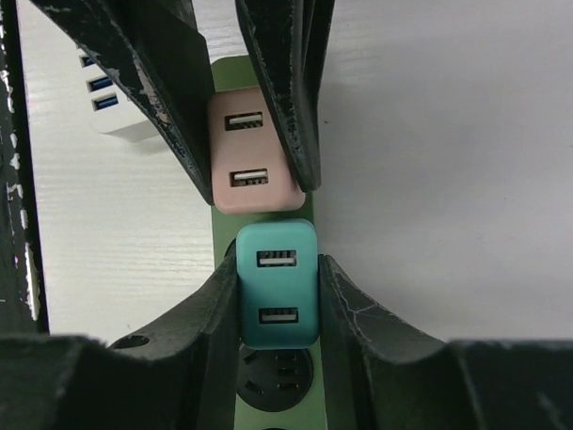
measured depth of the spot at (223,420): 83 millimetres
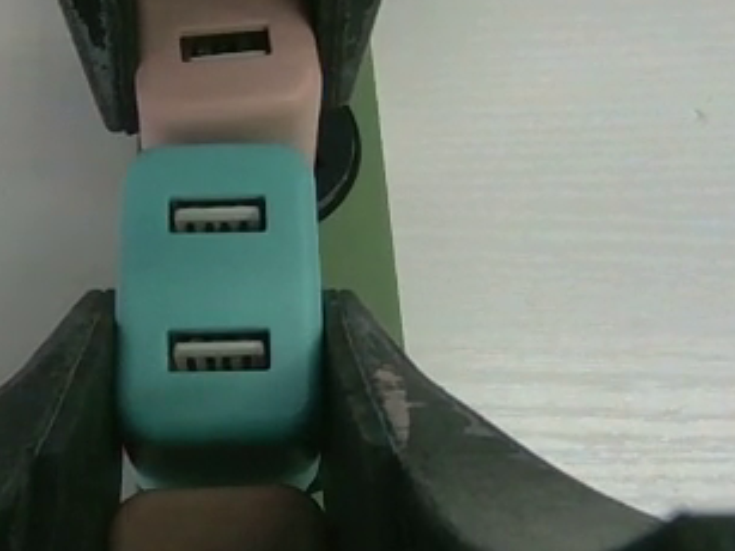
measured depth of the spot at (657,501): 200 millimetres
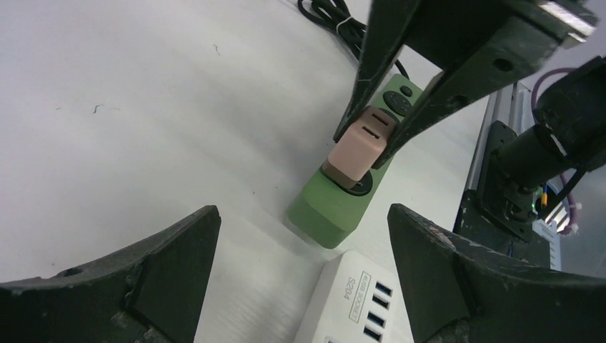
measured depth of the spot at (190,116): 265 millimetres
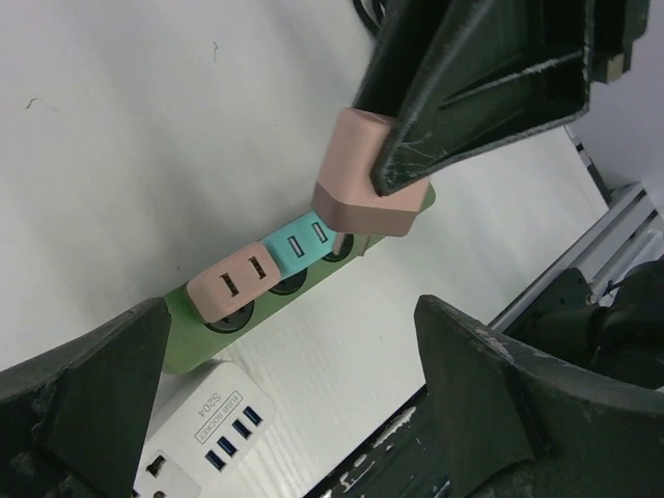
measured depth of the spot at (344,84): 393 millimetres
